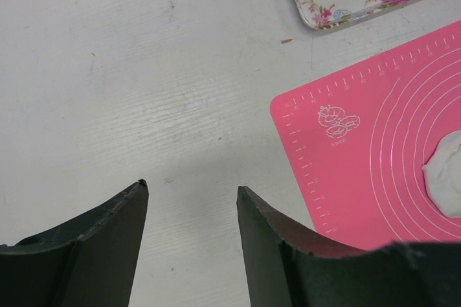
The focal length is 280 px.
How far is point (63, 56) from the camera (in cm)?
28.9
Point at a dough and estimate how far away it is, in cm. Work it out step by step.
Position in the image: (450, 168)
Endpoints: (449, 133), (449, 216)
Span in pixels = 216 − 133 = 83 px
True span ≈ 9.0 cm
Distance from the camera = focal length × true span / span in pixels = 280 × 9.0 / 83 = 30.4 cm
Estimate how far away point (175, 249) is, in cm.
30.5
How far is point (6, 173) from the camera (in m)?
0.297
